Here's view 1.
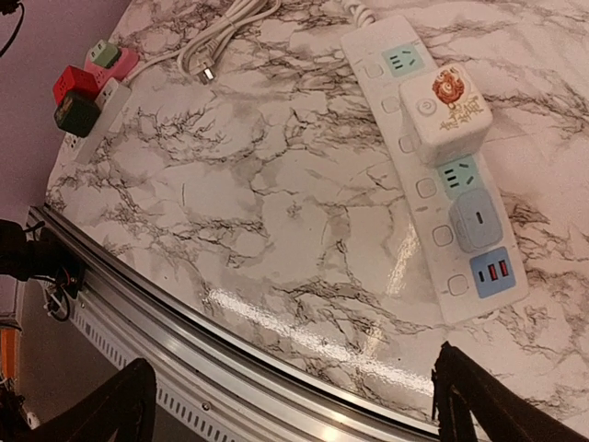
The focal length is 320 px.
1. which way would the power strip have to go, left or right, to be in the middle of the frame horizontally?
left
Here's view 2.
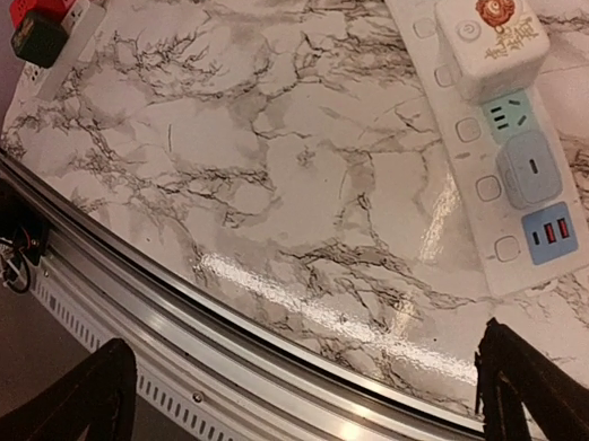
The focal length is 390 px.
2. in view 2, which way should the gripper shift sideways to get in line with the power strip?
right
